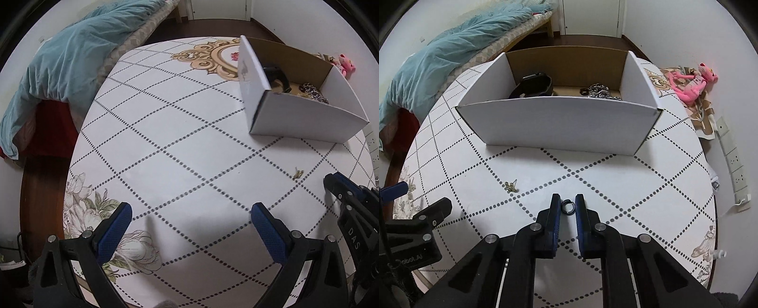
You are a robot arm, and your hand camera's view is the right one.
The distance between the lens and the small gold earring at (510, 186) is 0.14 m.
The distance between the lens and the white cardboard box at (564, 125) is 0.12 m.
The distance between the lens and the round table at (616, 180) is 0.14 m.
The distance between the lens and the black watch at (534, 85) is 0.18 m.
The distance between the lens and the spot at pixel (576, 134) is 0.13 m.
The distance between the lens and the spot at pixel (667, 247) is 0.10 m.
